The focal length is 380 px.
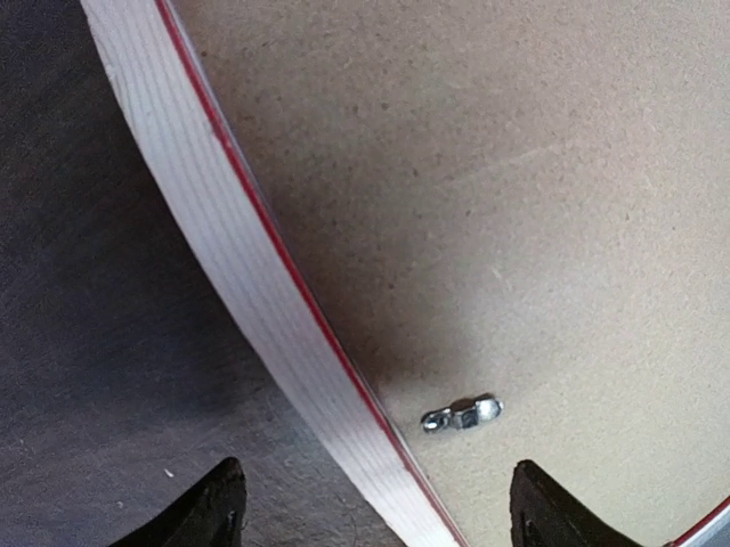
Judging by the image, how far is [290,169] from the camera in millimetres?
76

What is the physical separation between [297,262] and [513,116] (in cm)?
5.9

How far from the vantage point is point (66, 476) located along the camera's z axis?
0.350ft

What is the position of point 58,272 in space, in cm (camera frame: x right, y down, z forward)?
(-8.8, -0.3, 8.3)

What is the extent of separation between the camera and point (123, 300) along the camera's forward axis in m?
0.088

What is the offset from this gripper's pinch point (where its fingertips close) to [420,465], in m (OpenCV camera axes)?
(0.013, 0.003, 0.016)

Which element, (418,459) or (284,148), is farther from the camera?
(418,459)

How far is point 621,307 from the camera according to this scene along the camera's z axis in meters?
0.098

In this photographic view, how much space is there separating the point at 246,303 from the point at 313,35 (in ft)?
0.186

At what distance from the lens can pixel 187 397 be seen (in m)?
0.100

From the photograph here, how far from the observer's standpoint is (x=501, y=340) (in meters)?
0.096

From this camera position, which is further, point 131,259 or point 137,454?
point 137,454

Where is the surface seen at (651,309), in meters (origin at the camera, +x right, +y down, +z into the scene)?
(0.088, 0.008, 0.100)

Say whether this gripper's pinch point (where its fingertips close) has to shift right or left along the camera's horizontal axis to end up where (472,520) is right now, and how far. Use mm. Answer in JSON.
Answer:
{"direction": "right", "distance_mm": 36}

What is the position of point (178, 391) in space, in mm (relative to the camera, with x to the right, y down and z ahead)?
(-57, 31, 99)

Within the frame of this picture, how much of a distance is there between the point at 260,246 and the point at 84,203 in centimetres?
5.5

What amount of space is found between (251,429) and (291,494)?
0.107ft

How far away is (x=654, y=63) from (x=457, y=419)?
116 mm

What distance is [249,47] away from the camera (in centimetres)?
6.6

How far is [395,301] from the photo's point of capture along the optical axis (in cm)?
8.9

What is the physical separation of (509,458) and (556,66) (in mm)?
116

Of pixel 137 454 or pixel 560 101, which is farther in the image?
pixel 137 454

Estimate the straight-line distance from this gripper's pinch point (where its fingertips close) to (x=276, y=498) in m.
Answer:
0.049

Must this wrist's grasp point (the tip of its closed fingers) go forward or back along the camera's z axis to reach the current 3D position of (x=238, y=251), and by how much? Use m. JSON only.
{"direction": "back", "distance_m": 0.023}

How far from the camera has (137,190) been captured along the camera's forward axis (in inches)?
3.14
